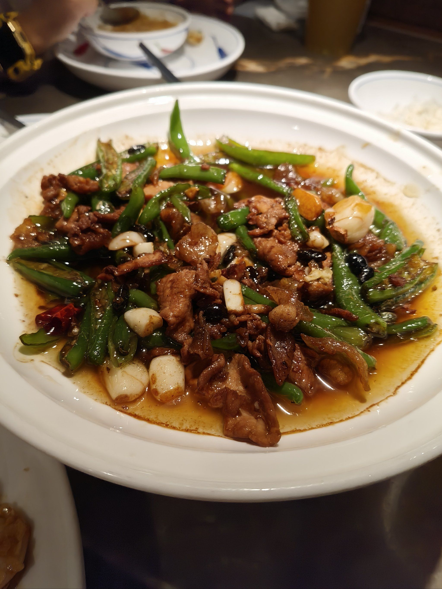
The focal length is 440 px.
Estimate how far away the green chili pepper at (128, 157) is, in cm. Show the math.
Opposite edges: (80, 176), (158, 145)
Actual size ~ 5.3 cm
Size in pixels = sqrt((158 - 80)**2 + (176 - 145)**2) = 84 px
Depth = focal length * actual size / size in pixels = 440 * 5.3 / 84 = 27.8 cm
